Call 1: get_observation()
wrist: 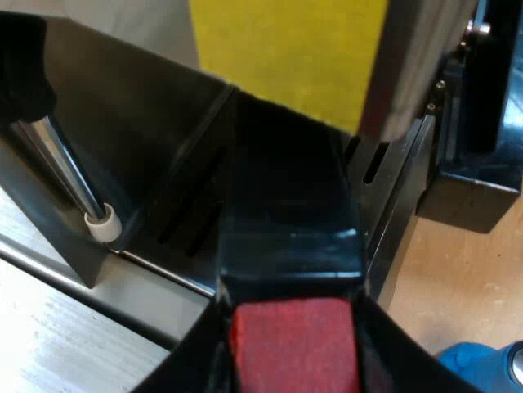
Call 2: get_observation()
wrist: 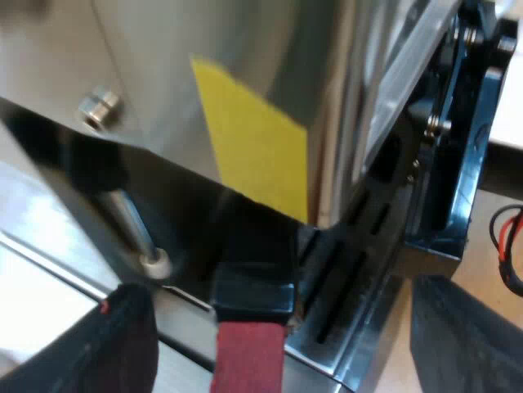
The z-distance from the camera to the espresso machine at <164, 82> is 11.2 cm.
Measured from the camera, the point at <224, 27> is 8.8 cm away.
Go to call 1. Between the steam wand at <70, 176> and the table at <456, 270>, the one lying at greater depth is the table.
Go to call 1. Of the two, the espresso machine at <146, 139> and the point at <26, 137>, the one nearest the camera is the point at <26, 137>.
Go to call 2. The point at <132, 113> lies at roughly 13.1 cm from the camera.
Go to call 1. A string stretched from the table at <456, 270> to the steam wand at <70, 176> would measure 22.9 cm.
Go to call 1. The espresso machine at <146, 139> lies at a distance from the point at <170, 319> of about 8.5 cm.
